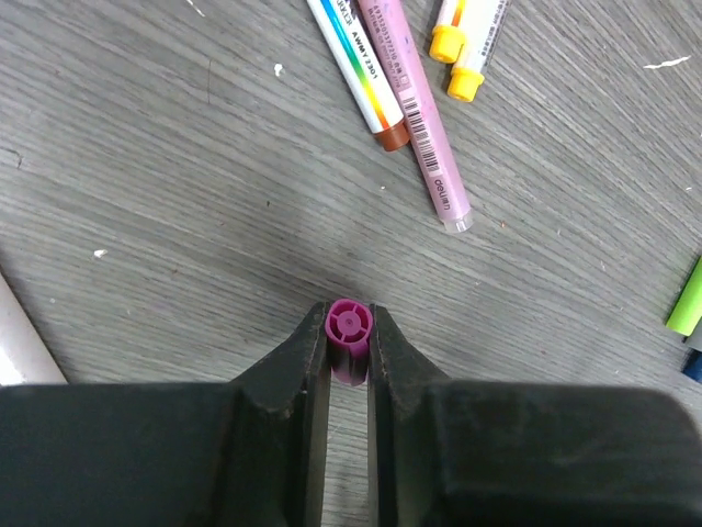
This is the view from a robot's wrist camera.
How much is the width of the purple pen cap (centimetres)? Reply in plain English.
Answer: Probably around 1.0 centimeters.
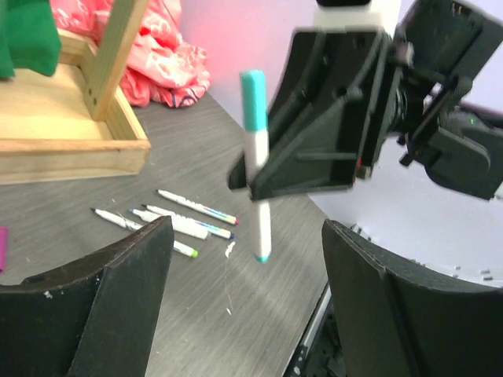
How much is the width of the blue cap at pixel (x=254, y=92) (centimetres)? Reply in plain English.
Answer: Probably around 1.2 centimeters.
